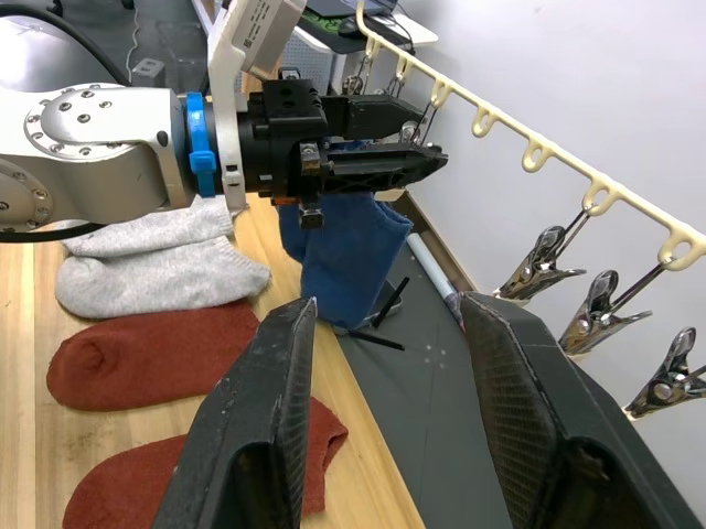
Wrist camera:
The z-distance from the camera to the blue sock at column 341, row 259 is fourteen inches.
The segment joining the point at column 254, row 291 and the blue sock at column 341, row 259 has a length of five inches.
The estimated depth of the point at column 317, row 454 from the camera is thirteen inches.
